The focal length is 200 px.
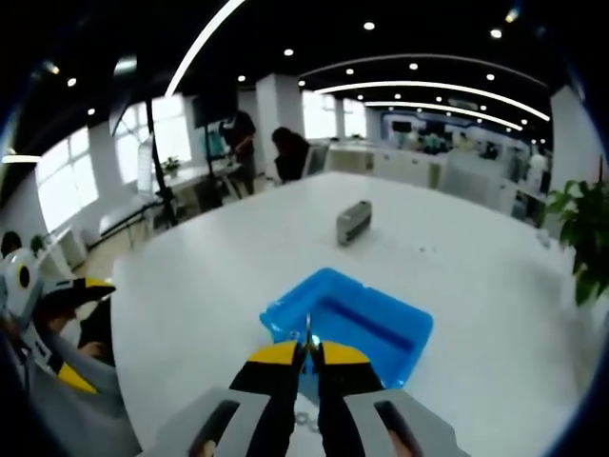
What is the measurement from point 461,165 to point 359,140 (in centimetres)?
439.7

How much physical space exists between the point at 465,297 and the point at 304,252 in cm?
33.3

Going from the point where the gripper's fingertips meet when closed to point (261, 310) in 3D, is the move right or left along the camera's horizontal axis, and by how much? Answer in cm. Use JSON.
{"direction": "left", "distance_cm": 7.5}

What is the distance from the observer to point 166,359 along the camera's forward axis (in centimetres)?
20.0

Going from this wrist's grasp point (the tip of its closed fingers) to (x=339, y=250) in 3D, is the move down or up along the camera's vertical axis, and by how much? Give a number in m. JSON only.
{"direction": "up", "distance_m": 0.043}

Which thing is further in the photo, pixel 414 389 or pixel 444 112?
pixel 444 112

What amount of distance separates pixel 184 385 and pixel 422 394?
28.9 cm

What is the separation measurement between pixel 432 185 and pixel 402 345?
271.7cm

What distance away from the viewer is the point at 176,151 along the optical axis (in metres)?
3.123

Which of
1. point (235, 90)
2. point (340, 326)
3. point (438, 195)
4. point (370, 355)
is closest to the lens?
point (370, 355)

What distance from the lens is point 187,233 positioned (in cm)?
55.5

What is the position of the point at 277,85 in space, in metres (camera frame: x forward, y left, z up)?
(2.836, 0.551, 2.857)

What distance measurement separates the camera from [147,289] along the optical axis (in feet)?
1.076

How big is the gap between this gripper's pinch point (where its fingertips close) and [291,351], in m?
0.038

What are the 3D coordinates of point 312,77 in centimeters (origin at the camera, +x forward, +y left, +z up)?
(337.8, -11.0, 364.0)

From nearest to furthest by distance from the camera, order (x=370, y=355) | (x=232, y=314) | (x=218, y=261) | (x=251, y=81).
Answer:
(x=370, y=355), (x=232, y=314), (x=218, y=261), (x=251, y=81)

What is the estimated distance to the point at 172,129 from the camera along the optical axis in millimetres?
2854

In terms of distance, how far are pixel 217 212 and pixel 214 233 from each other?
17.9 cm

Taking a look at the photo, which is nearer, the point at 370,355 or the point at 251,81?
the point at 370,355

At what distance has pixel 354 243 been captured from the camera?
444mm

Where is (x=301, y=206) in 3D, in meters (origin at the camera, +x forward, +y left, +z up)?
(0.670, 0.022, 0.120)

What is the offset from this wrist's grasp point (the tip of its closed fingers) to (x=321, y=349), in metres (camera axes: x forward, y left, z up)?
(-0.029, -0.003, 0.005)

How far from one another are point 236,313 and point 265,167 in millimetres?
4230

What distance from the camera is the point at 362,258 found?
39.4 centimetres

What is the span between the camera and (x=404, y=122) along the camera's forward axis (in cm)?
389.7

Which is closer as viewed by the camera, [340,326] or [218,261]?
[340,326]

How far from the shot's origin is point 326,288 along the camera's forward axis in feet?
0.946
